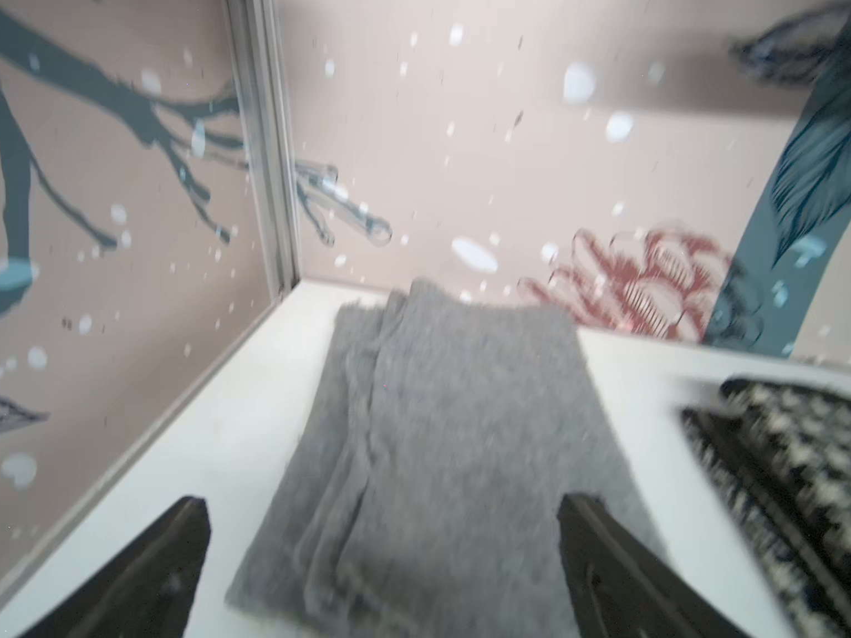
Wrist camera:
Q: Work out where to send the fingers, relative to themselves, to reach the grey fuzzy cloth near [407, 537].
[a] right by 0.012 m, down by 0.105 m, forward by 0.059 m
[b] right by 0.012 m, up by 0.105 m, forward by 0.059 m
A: a
